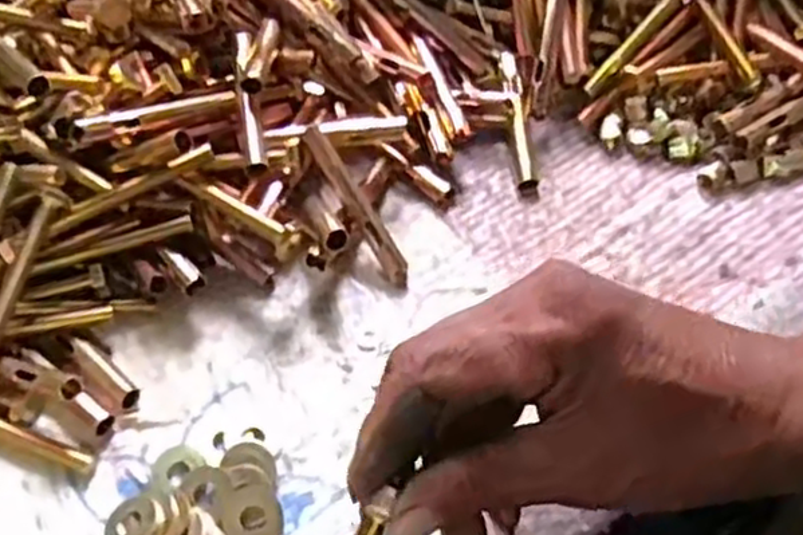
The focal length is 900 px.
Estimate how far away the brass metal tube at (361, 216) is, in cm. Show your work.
Opposite edges: (309, 126), (406, 287)
Physical size ≈ 9.2 cm
Apparent size = √((406 − 309)² + (287 − 126)²) = 188 px
Distance = focal length × physical size / apparent size = 900 × 9.2 / 188 = 44.0 cm
